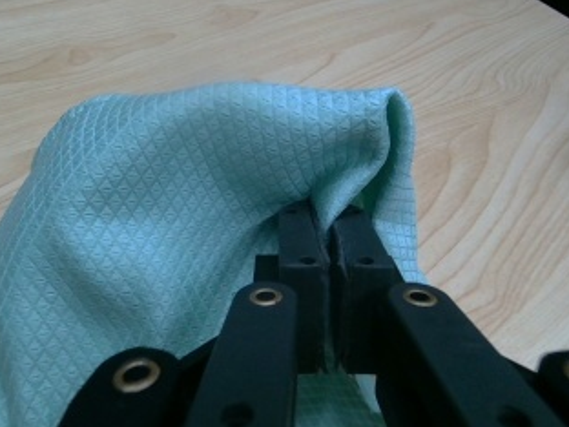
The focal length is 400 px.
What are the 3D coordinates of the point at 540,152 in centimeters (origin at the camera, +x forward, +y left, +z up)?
(24.8, -16.0, 3.8)

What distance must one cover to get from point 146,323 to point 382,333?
0.208ft

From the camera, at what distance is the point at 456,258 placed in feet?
0.610

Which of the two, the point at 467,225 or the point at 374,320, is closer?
the point at 374,320

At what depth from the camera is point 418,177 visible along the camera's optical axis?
0.696ft

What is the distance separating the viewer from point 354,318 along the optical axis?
8.0 cm

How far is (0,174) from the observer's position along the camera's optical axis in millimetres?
163

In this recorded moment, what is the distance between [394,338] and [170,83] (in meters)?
0.194

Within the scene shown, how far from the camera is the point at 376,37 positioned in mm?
289

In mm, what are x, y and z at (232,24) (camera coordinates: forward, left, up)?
(262, 35, 126)

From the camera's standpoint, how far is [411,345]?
0.200 ft

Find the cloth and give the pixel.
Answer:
(166, 230)

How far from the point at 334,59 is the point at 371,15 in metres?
0.077

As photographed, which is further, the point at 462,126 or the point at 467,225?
the point at 462,126

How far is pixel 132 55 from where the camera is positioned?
0.224m

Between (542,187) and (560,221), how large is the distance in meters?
0.024

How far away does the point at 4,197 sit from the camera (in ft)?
0.517

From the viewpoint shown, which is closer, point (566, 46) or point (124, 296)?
point (124, 296)
